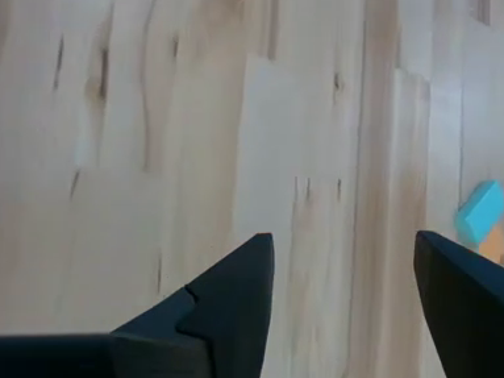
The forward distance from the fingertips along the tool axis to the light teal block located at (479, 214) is 25 centimeters.
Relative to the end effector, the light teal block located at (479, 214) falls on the right.
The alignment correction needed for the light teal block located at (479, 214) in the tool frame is 14 centimeters to the right and 10 centimeters down.
